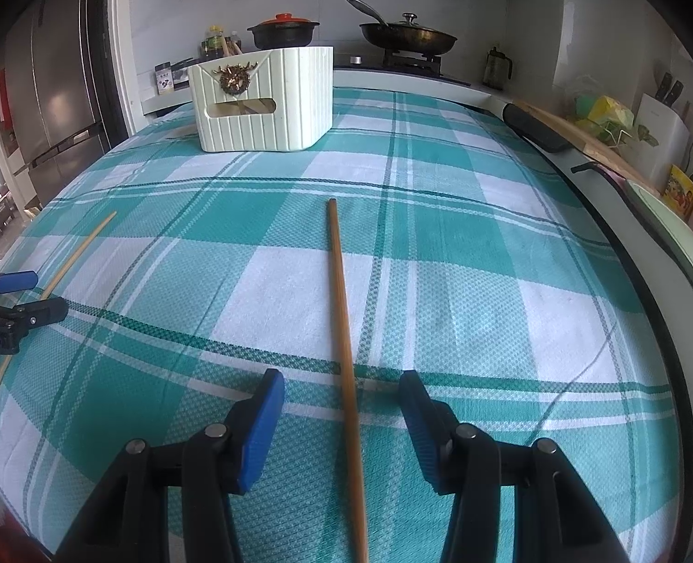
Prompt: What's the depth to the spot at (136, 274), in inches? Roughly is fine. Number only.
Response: 7

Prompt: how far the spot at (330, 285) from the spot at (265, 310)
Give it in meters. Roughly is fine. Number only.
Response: 0.04

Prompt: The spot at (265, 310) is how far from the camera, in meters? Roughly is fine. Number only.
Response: 0.15

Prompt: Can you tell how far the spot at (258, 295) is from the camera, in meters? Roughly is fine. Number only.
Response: 0.16

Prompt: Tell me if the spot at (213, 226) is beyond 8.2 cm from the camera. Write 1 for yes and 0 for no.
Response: 1

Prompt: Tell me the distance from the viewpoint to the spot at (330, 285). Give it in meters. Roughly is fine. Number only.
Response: 0.16

